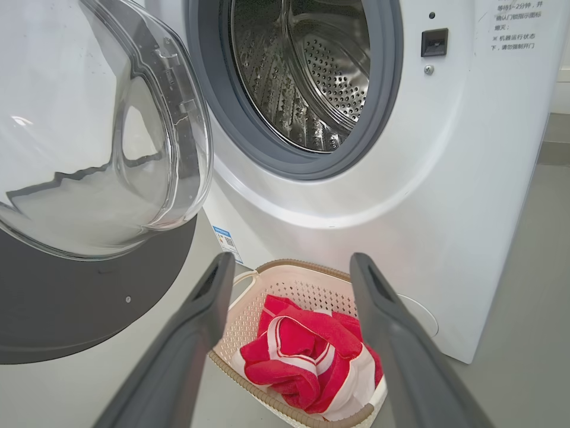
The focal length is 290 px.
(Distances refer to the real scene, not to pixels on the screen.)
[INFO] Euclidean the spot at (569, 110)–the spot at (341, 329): 97 centimetres
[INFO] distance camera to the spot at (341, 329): 40 centimetres
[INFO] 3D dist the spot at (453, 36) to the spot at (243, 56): 35 centimetres
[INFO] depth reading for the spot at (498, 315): 48 centimetres
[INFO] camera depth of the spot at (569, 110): 82 centimetres
